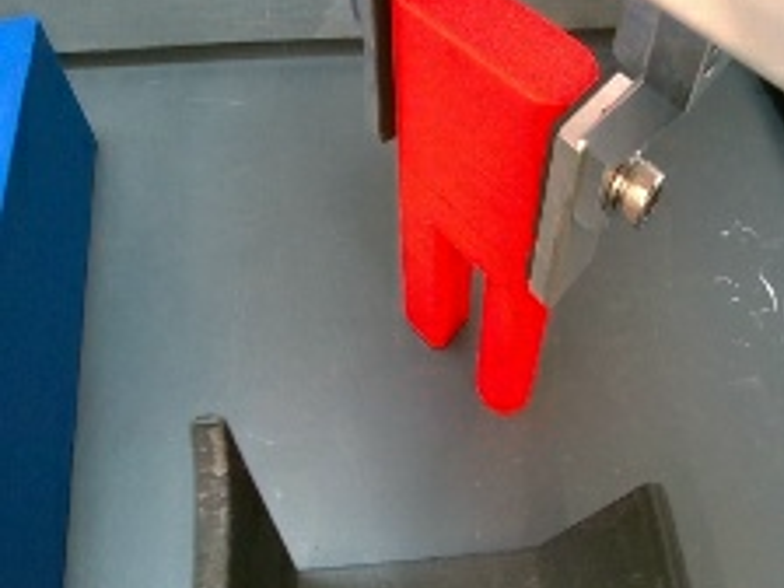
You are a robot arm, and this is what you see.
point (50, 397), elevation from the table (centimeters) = 1.6
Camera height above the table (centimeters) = 16.8
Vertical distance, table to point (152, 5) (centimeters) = 1.9
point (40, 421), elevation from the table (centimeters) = 1.9
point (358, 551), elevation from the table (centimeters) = 0.0
